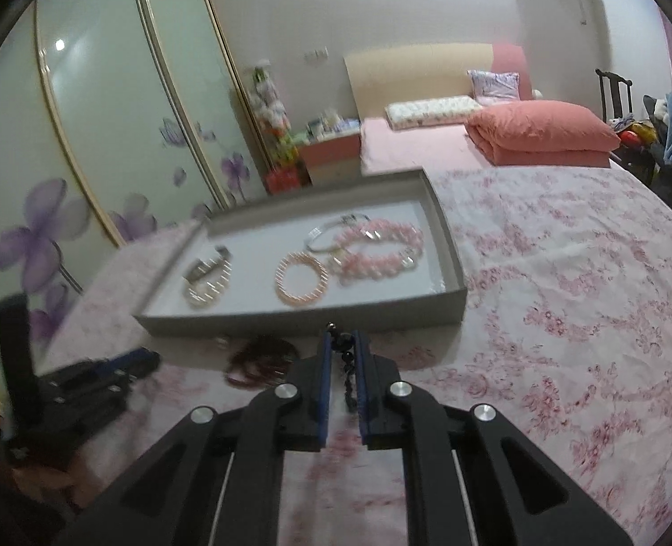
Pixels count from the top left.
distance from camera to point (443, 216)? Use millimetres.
approx. 225 mm
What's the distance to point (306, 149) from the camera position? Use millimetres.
approx. 1862 mm
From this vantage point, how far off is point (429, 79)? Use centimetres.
approx. 159.2 cm
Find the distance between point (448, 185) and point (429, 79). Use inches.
approx. 75.6 in
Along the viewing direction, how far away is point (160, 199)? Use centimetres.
approx. 113.0 cm
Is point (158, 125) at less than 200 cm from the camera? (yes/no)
yes
